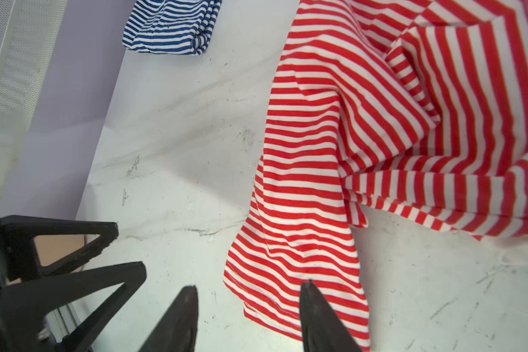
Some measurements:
- the striped cloth seen at (417, 125) vertical displacement from TCP boresight, wrist camera: 3.8 centimeters up
- the striped cloth seen at (417, 125) lateral position vs fingertips: 11.5 centimeters right
